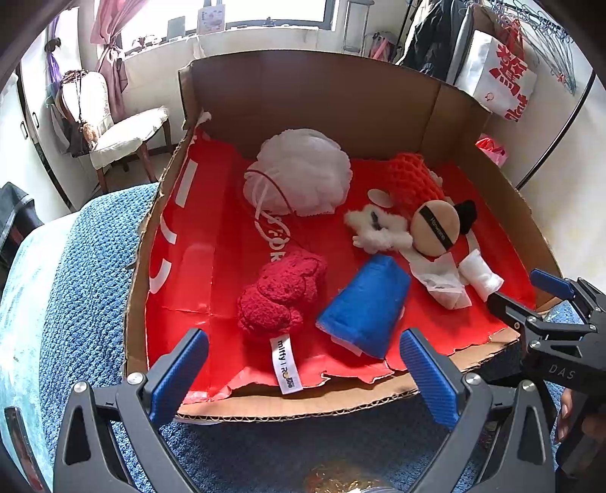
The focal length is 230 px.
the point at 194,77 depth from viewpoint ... 15.5 centimetres.
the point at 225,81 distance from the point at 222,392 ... 26.8 centimetres.
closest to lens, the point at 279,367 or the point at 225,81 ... The point at 279,367.
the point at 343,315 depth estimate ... 15.1 centimetres.
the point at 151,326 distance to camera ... 10.3 centimetres.
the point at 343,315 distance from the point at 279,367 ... 5.4 centimetres.
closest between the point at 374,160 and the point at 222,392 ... The point at 222,392.
